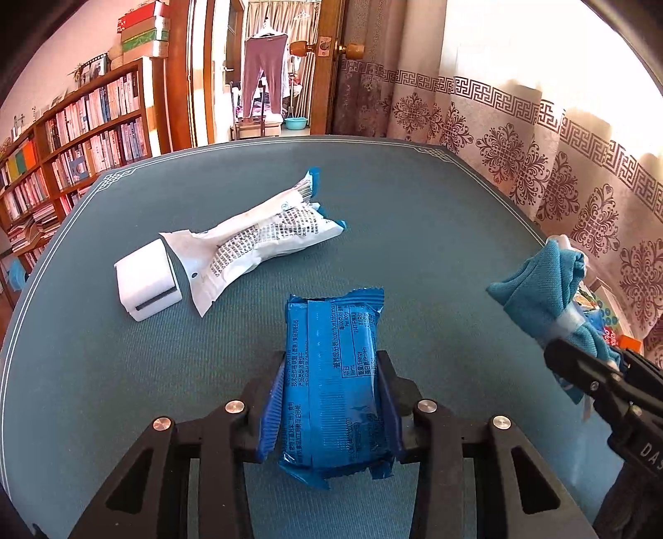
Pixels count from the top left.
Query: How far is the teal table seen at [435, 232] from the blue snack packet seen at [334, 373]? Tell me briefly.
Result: Straight line: 0.211 metres.
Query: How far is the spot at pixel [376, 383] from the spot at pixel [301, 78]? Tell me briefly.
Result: Straight line: 4.382 metres.
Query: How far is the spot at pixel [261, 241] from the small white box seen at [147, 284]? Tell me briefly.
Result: Straight line: 0.089 metres.
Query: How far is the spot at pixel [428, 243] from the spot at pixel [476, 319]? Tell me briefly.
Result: Straight line: 0.093 metres.
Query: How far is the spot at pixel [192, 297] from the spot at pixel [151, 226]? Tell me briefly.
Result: Straight line: 0.130 metres.
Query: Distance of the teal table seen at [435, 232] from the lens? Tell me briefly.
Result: About 0.254 metres from the camera.
